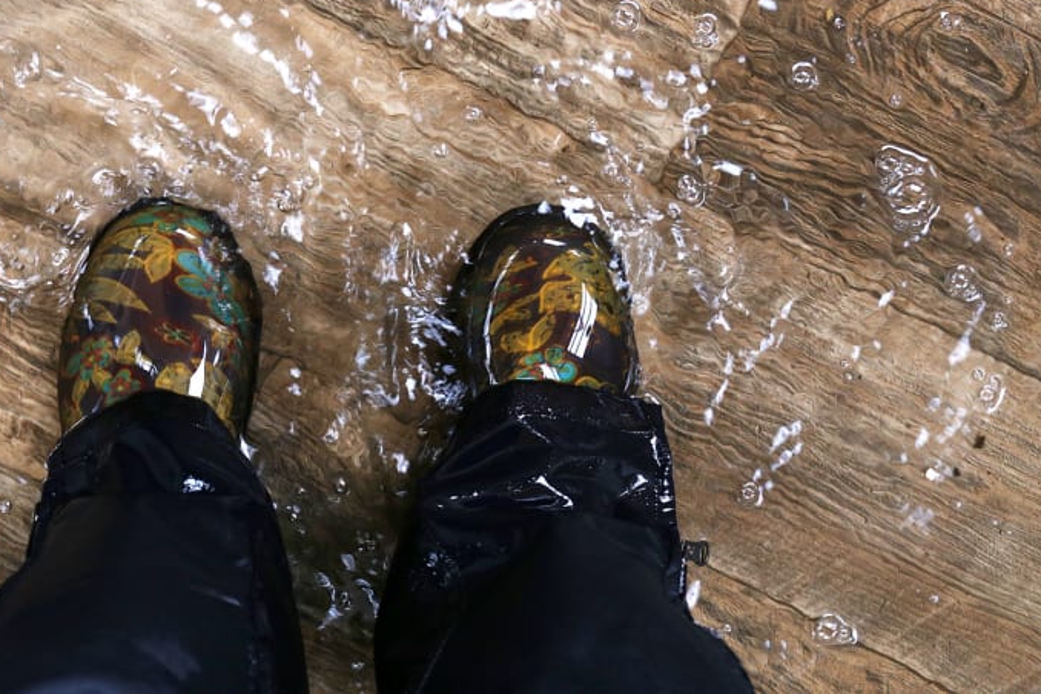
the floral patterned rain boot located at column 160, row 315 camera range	630mm.
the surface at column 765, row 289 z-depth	667mm.
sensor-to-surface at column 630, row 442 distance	584mm.
